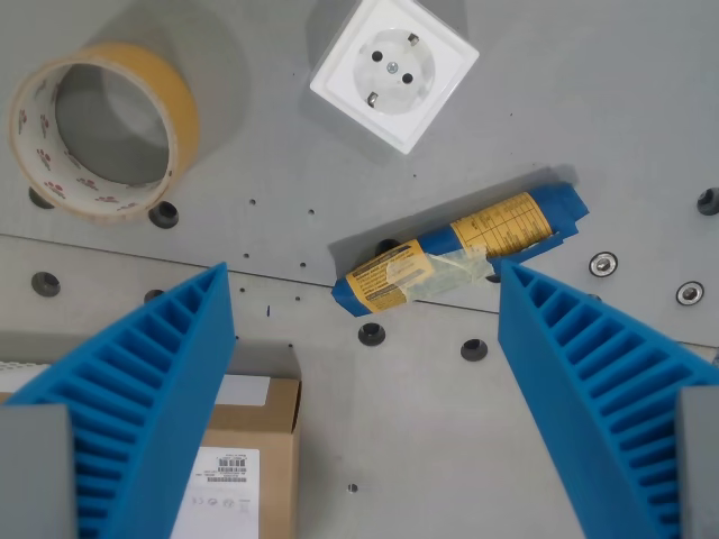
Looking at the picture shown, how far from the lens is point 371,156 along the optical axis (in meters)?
0.40

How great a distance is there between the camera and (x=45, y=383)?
0.10m

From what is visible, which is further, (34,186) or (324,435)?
(324,435)

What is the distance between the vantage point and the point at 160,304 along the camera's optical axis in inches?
4.91

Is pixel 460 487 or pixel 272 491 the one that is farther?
pixel 460 487

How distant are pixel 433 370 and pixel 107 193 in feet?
0.77

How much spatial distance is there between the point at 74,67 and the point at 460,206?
0.23 m

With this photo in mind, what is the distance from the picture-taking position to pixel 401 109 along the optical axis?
1.124 ft

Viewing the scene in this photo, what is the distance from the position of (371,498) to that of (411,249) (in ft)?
0.71

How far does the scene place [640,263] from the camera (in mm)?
430

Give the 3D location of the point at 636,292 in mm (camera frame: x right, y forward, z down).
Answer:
(175, 439, 10)

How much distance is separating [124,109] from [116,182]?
0.04 m

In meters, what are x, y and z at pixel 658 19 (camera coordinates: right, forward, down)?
(0.158, 0.367, -0.138)

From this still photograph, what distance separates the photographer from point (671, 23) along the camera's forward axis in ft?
1.21

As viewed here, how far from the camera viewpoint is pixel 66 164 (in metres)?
0.39

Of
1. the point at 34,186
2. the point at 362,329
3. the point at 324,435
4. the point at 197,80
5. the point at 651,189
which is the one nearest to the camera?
the point at 34,186

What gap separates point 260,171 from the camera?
1.322 feet

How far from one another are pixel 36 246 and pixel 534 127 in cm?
30.9

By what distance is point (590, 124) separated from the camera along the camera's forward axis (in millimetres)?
391

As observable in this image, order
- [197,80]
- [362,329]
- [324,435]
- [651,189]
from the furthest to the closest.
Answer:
[324,435], [362,329], [651,189], [197,80]

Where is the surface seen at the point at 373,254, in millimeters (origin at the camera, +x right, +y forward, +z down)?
(6, 427, -14)

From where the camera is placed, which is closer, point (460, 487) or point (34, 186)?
point (34, 186)

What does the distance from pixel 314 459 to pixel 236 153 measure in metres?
0.23
